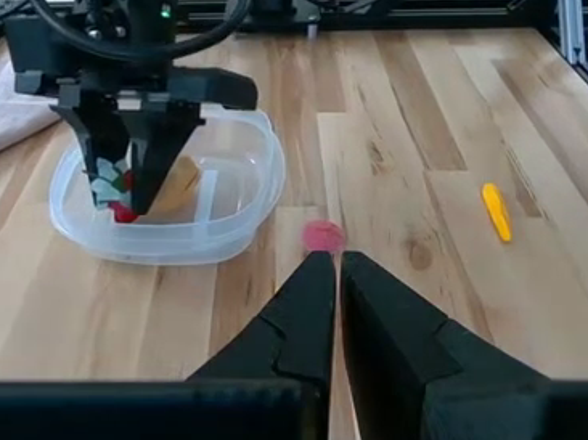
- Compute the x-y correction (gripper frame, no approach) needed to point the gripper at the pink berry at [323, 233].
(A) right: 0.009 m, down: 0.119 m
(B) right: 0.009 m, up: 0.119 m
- A
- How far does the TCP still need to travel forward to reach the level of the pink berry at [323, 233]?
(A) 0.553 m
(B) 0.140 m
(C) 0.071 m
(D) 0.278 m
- D
